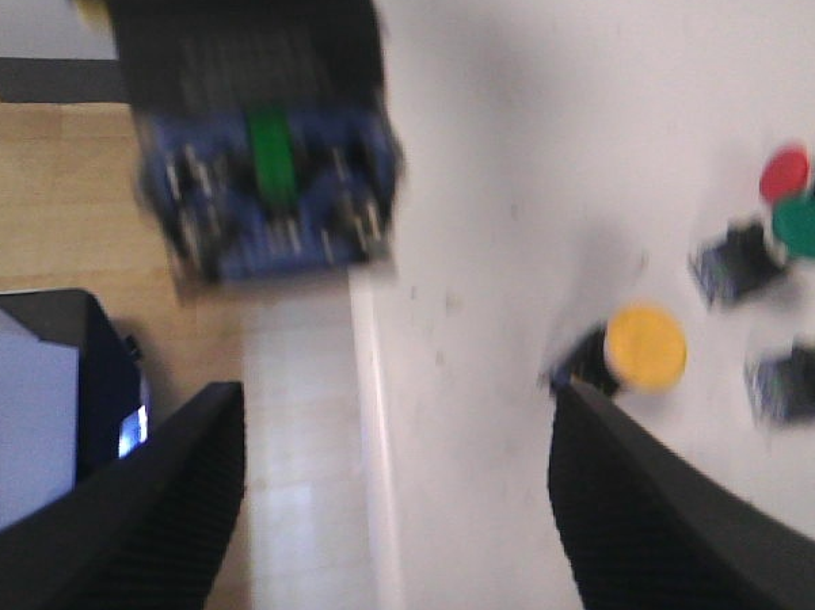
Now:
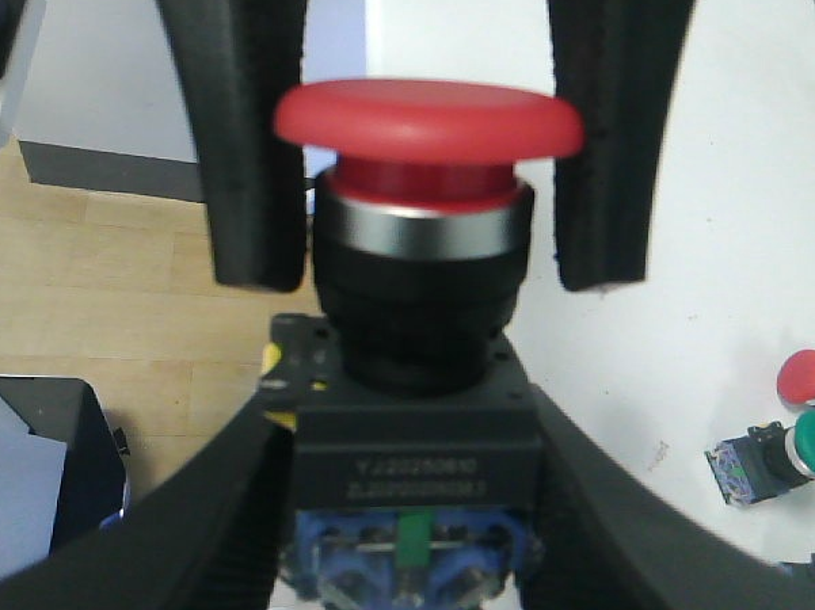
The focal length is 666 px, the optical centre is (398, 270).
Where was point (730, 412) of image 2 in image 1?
[711, 218]
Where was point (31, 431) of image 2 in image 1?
[41, 340]
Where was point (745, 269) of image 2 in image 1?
[724, 74]
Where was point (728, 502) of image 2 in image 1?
[712, 305]
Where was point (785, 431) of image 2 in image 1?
[764, 219]
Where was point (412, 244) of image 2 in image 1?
moved
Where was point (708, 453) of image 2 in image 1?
[691, 258]
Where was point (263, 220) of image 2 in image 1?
moved
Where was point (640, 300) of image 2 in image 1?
[615, 117]
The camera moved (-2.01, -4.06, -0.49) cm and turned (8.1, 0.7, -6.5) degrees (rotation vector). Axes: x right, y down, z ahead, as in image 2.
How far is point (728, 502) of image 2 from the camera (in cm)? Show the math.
Match in image 1: (712, 305)
Lens distortion: small
Corrected for the turn = (712, 305) rotated by (-8.1, -0.7, 6.5) degrees = (697, 436)
Shift in y = 436 - 502 = -66 px
Pixels from centre = 436 - 270 = 166 px
Depth = (focal length * move down - pixels from centre * move ahead) / shift = (666 * (-4.06) - 166 * (-0.49)) / (-66) = (-2703.96 - (-81.34)) / (-66) = -2622.62 / (-66) = 39.7 cm
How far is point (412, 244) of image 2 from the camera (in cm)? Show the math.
Match in image 1: it moved, so can't triangulate
Estimated depth: about 8.3 cm
